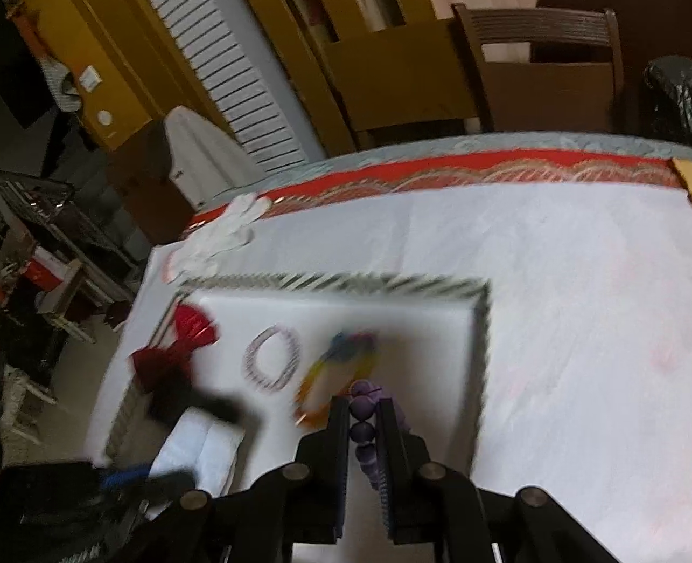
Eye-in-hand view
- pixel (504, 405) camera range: 19 centimetres
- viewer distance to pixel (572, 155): 31 centimetres
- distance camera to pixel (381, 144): 89 centimetres
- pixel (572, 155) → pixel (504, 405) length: 32 centimetres
